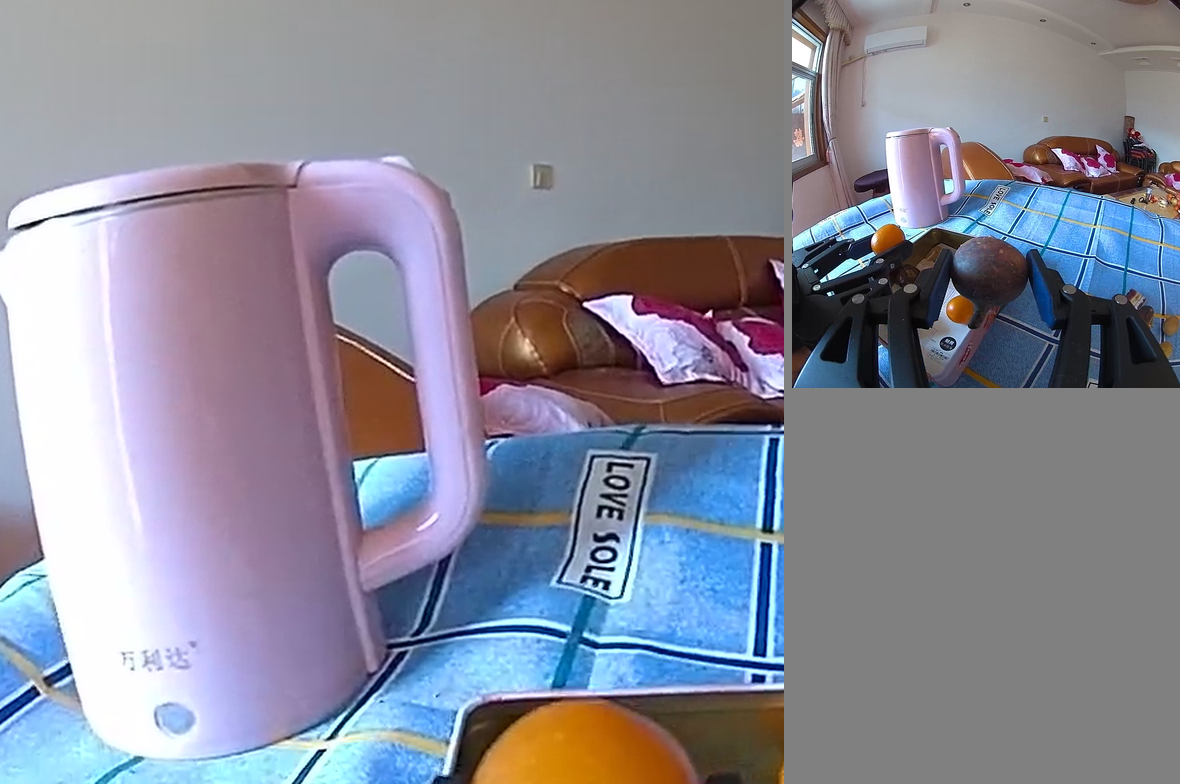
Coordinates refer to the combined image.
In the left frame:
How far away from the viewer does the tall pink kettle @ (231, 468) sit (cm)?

28.9 cm.

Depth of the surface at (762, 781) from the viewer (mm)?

206 mm.

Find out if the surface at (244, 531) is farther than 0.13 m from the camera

Yep.

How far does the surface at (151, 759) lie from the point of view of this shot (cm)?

28.8 cm.

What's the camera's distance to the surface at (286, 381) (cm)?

29.8 cm.

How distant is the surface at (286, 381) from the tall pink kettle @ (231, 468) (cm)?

3.6 cm.

